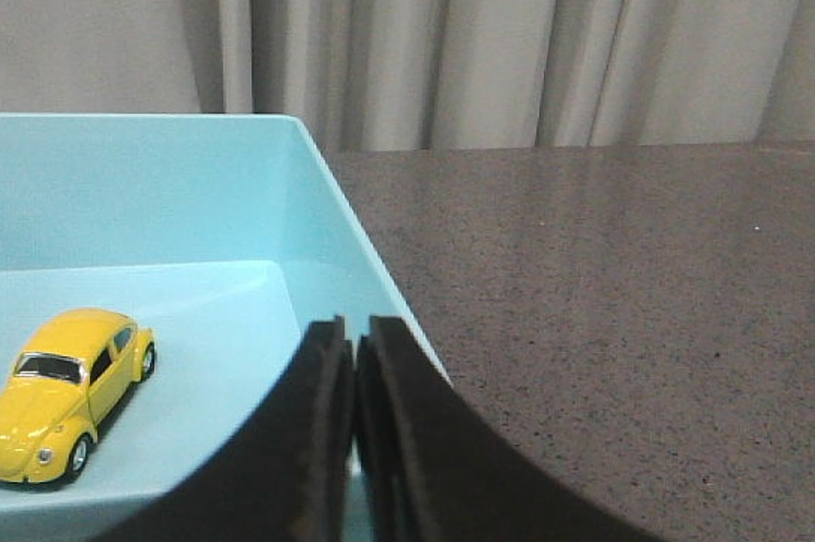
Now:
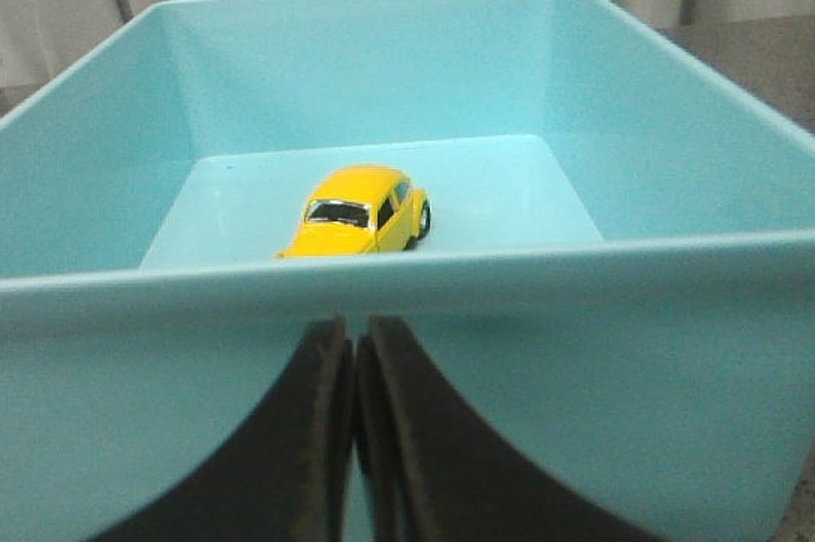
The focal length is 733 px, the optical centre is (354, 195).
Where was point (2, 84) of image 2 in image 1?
out of view
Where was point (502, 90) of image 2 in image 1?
[243, 218]
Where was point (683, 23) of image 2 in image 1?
[423, 145]
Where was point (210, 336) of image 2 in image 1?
out of view
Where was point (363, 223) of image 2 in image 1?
[75, 379]
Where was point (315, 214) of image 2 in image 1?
[25, 367]
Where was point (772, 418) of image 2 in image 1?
out of view
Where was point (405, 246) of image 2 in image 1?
[122, 394]
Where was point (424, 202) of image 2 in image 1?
[149, 344]
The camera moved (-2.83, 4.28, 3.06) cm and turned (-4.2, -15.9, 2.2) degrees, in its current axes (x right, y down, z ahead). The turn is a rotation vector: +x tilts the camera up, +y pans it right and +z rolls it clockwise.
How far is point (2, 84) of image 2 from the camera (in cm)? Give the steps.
In image 1: out of view, so can't triangulate
Depth by eye ≈ 66.3 cm
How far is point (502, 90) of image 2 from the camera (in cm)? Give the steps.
In image 1: (243, 218)
Lens distortion: small
With the camera's turn undone = (243, 218) rotated by (4.2, 15.9, -2.2) degrees = (448, 164)
Disparity in y = 164 − 90 = 74 px
Pixels from centre = 164 − 195 = -31 px
Depth = (focal length × move down − pixels from centre × move ahead) ÷ disparity = (733 × 4.28 − (-31) × 3.06) ÷ 74 = (3137.24 − (-94.86)) ÷ 74 = 3232.1 ÷ 74 = 43.7 cm
